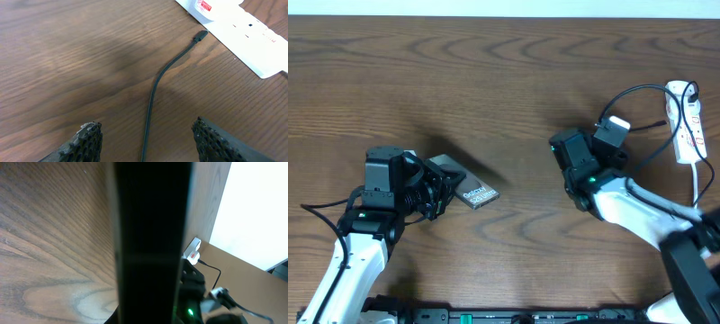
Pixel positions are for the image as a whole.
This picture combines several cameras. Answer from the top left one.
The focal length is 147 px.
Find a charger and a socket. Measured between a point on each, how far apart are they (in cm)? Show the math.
Charger: pixel (155, 87), depth: about 18.9 cm
Socket: pixel (238, 29), depth: about 21.7 cm
Gap across the image: about 15.4 cm
Depth gap = 21.7 - 18.9 = 2.8 cm
Total distance = sqrt(gap across the image^2 + depth gap^2) = sqrt(15.4^2 + 2.8^2) = 15.7 cm
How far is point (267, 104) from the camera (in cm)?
18.4
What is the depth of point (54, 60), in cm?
20.6
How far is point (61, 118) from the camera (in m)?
0.167
